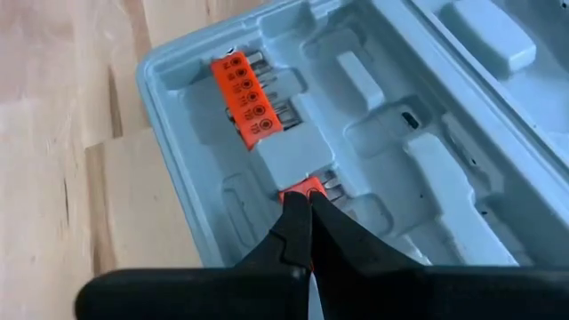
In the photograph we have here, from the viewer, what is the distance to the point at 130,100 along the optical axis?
0.132 meters

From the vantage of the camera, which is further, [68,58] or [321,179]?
[68,58]

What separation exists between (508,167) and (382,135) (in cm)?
5.0

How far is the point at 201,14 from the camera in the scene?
0.483 feet

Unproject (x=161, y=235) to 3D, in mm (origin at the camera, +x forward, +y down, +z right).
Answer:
(112, 30, -48)

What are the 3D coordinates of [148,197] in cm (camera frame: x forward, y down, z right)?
(11.7, 1.6, -5.6)

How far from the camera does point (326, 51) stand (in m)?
0.127

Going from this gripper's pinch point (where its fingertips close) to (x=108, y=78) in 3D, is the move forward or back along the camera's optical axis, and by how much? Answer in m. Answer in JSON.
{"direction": "forward", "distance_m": 0.027}

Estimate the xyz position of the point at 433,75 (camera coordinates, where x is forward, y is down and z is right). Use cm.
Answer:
(12.1, -3.6, 6.3)

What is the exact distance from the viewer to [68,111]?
0.131m

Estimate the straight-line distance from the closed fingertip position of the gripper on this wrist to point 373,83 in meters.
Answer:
0.056

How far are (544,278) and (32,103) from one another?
183 mm

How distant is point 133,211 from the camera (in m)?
0.116

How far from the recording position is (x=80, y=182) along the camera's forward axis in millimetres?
120

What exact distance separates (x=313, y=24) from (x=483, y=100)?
0.078 meters

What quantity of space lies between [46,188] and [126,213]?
3.8 cm

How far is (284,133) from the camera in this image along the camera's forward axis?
0.354 feet

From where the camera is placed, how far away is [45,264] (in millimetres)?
110

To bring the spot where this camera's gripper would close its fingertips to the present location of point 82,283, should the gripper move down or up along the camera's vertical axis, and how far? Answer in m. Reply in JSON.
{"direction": "down", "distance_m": 0.028}

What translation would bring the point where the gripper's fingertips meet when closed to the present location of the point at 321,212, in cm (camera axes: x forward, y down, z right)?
(-2.1, -0.2, 0.1)

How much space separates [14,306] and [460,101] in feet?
0.616

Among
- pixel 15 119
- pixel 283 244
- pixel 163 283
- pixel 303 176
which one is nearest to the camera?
pixel 163 283

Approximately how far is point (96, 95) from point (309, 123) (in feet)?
0.334

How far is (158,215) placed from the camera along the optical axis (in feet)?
0.377

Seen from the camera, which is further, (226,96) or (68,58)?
(68,58)

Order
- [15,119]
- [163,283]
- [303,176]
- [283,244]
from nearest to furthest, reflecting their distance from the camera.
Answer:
[163,283]
[283,244]
[303,176]
[15,119]

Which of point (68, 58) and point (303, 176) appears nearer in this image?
point (303, 176)
